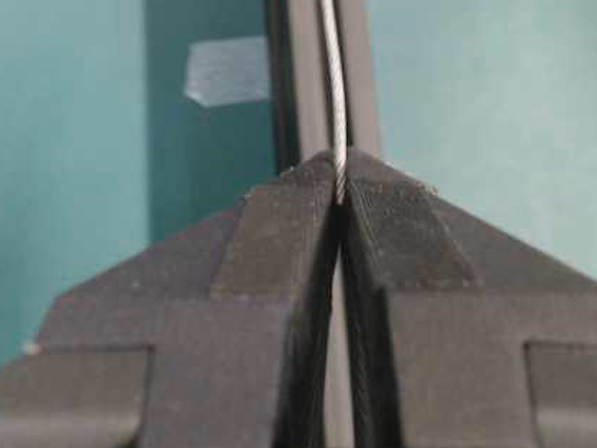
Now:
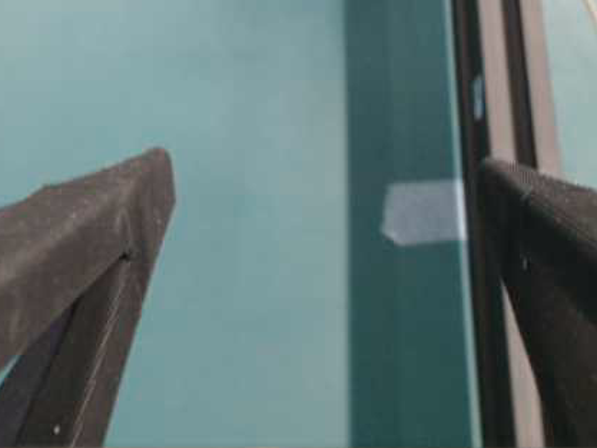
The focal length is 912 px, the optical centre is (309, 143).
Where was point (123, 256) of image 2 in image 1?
on the gripper
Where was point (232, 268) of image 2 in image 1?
[12, 138]
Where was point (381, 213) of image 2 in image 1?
[185, 74]
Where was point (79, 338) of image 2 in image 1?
on the gripper
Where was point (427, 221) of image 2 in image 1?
[232, 81]
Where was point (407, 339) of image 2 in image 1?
[211, 206]
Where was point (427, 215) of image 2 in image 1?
[231, 75]
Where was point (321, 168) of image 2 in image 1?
[113, 26]
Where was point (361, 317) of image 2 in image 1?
[160, 184]
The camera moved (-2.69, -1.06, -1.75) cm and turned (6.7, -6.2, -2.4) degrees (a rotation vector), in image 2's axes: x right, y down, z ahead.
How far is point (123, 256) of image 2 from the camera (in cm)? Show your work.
Match in image 1: it moves with the camera, so can't triangulate
Estimated depth ≈ 15.3 cm
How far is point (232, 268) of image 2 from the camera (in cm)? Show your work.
Match in image 1: (12, 138)
Lens distortion: small
With the camera's turn undone = (12, 138) rotated by (-6.7, 6.2, 2.4) degrees = (115, 234)
Disparity in x = 115 - 232 = -117 px
Pixels from centre = 115 - 309 = -194 px
Depth = (focal length * move right - pixels from centre * move ahead) / disparity = (912 * (-2.69) - (-194) * (-1.75)) / (-117) = (-2453.28 - 339.5) / (-117) = -2792.78 / (-117) = 23.9 cm
